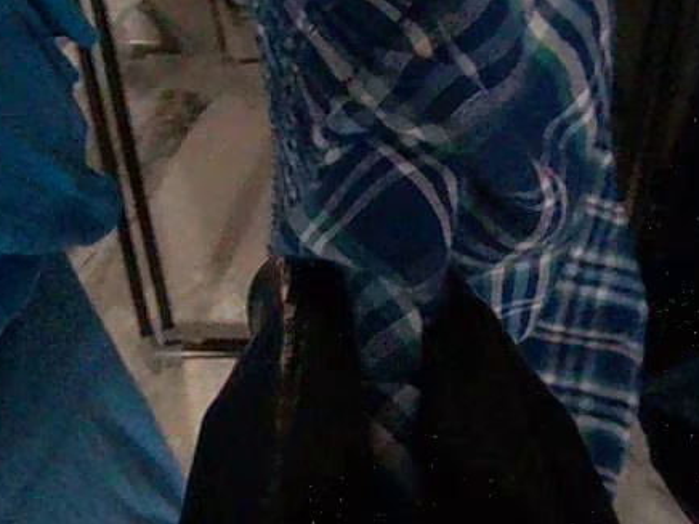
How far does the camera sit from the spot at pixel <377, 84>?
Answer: approximately 7.7 centimetres
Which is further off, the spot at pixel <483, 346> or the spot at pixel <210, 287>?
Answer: the spot at pixel <210, 287>
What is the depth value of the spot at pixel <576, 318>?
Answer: approximately 13.7 centimetres
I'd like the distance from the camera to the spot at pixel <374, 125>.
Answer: approximately 7.7 centimetres
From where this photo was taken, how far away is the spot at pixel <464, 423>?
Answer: approximately 6.5 centimetres
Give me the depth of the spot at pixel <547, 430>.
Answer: approximately 6.5 centimetres
